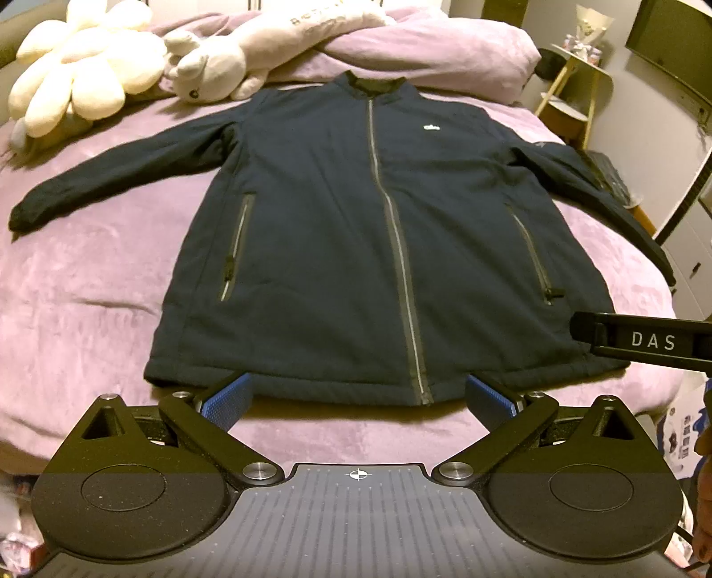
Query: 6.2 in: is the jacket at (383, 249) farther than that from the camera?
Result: yes
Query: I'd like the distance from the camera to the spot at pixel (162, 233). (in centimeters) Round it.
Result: 38 cm
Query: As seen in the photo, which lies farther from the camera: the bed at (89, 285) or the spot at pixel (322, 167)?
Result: the spot at pixel (322, 167)
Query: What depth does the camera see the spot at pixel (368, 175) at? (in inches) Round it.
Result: 18 in
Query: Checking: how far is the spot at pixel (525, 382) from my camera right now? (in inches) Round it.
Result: 12 in
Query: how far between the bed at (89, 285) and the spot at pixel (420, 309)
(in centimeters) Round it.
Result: 39 cm
